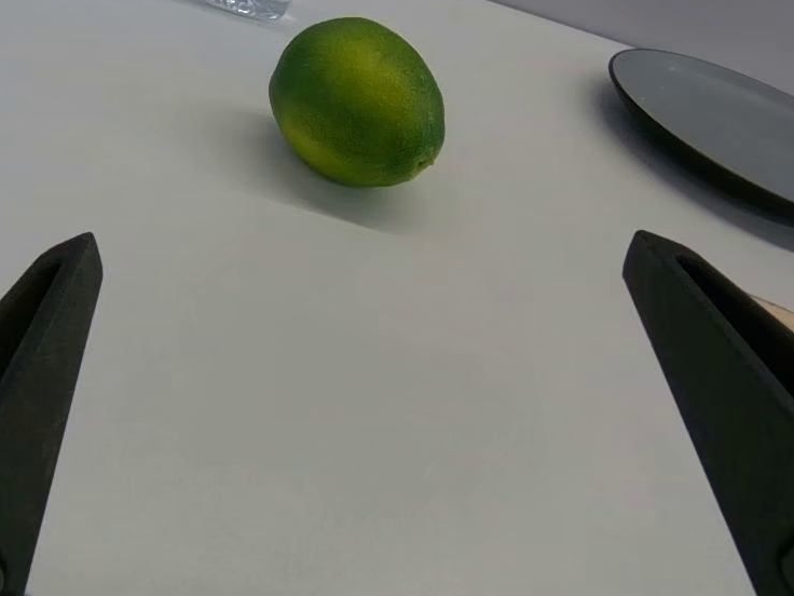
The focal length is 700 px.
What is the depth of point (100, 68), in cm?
34.4
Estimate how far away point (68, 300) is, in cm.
10.3
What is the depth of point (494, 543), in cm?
20.1
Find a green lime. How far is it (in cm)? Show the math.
Location: (355, 91)
Edges: (307, 28), (408, 179)
Size in pixels = sqrt((408 - 307)^2 + (179 - 28)^2) = 182 px
True size: about 7.6 cm
Depth = focal length * true size / size in pixels = 700 * 7.6 / 182 = 29.2 cm
